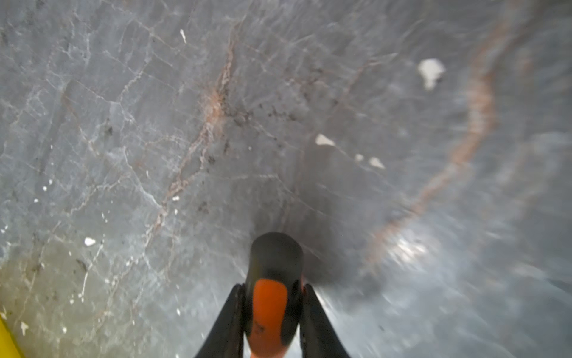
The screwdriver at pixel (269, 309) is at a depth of 0.075 meters.
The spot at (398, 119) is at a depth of 0.081 meters.
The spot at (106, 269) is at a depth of 0.129 meters.
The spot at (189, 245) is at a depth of 0.113 meters.
